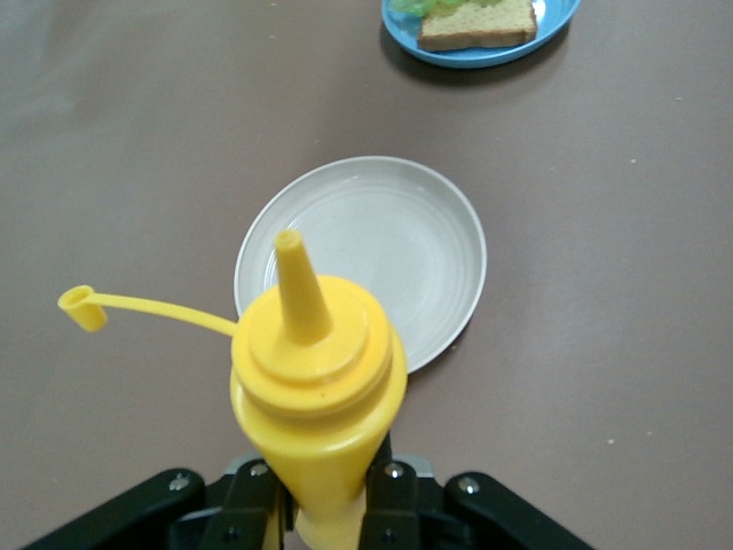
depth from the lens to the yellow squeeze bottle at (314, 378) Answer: 93mm
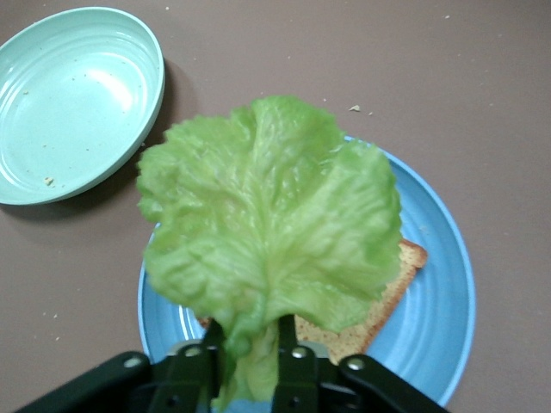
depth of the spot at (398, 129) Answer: 253mm
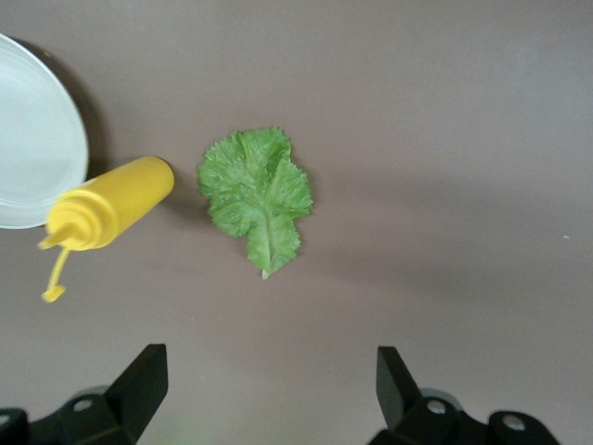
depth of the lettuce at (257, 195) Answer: 379mm
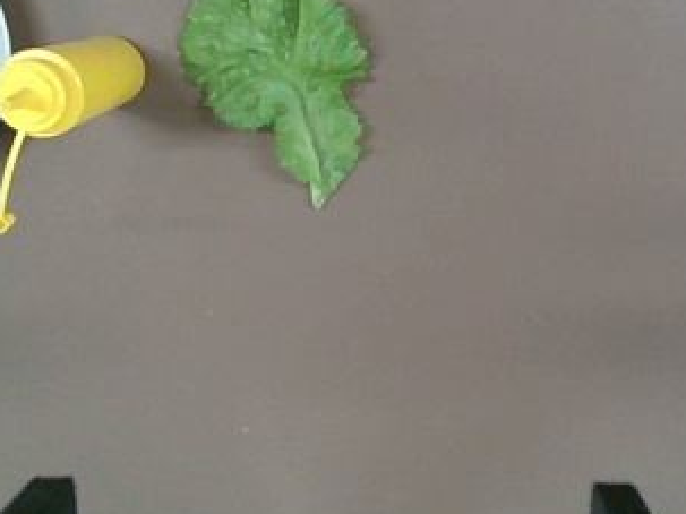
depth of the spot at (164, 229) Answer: 637mm
